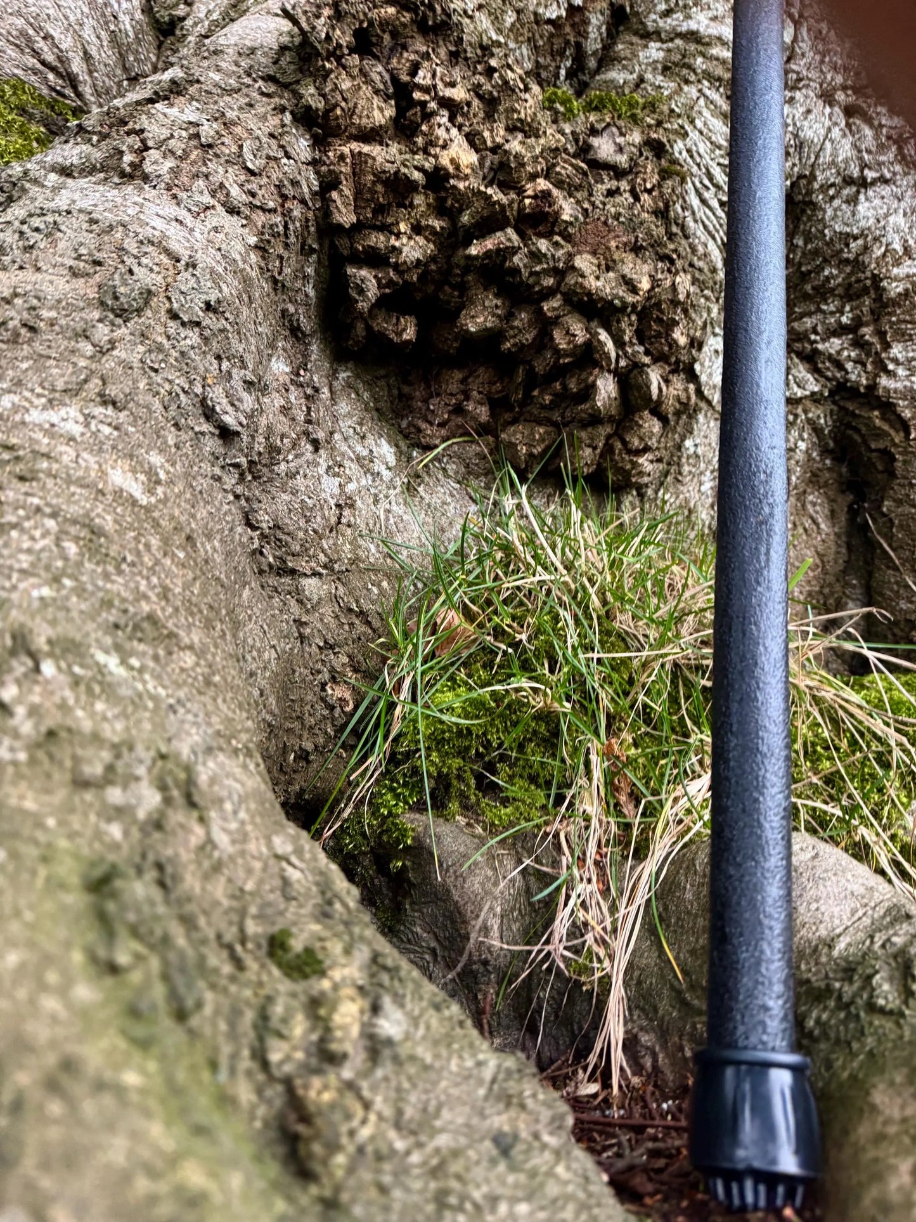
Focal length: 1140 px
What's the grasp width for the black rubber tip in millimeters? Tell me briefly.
The black rubber tip: about 37 mm.
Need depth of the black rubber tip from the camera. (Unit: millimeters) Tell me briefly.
That's 328 mm.
